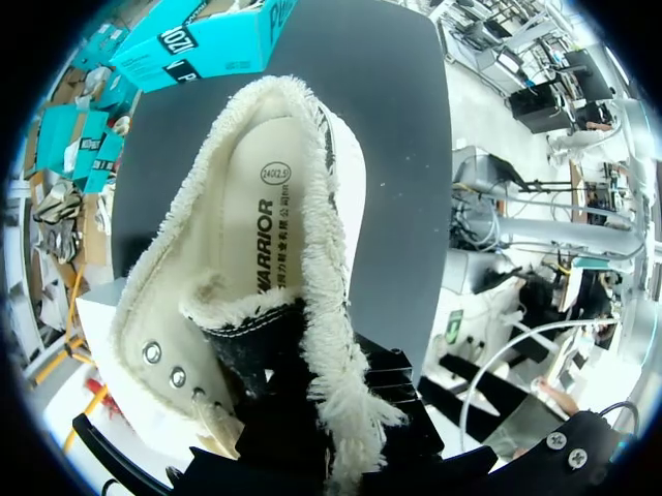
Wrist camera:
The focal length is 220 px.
Query: What's the range from the camera to the spot at pixel (519, 254)?
Result: Close to 46.0 inches.
Query: Which sits further from the lens, the spot at pixel (461, 381) or the spot at pixel (439, 129)?
Result: The spot at pixel (461, 381) is further away.
Query: Estimate how far from the lens the spot at pixel (394, 205) is.
Result: Approximately 14.3 inches.
Query: What is the Euclidean distance between the spot at pixel (394, 205) and the spot at pixel (461, 381)?
Result: About 80.7 inches.
Query: Guess how far the spot at pixel (447, 386) is from the lens.
Result: I'd estimate 59.7 inches.
Query: What's the front-to-back distance from the spot at pixel (401, 90) to the spot at pixel (469, 91), relative to the camera?
Result: Close to 30.9 inches.
